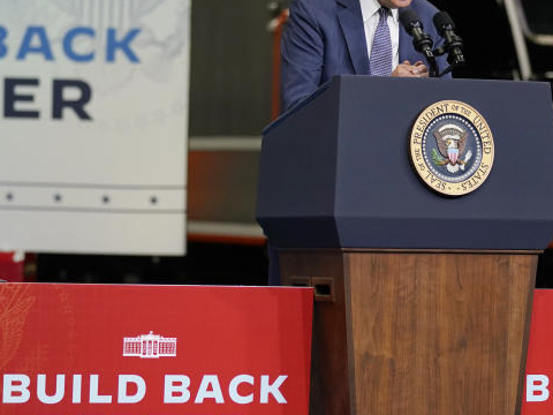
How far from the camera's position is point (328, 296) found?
1091cm

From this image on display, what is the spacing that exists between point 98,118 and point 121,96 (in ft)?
0.72

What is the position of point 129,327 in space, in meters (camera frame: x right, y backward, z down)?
(-0.50, -11.46, 0.41)

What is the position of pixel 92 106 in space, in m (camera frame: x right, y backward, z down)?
(-1.17, -21.55, -0.64)

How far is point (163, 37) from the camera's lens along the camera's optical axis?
21605mm

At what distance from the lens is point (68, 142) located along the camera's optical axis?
21.6 metres

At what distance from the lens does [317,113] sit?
1047cm

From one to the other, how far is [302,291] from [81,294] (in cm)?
75

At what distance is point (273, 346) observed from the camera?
11496 millimetres

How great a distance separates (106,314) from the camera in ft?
37.5

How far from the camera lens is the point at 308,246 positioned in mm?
10944

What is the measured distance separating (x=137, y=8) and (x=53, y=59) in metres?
0.63

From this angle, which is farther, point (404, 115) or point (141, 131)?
point (141, 131)

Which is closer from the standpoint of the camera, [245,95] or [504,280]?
[504,280]

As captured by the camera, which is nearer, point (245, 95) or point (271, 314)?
point (271, 314)

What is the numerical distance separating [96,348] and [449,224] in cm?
157

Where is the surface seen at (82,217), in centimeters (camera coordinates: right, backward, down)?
(-123, -2148, 6)

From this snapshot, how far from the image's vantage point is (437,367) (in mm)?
10541

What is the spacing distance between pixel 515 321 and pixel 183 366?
4.49ft

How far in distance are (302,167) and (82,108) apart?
1091cm

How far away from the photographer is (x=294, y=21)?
11.3m
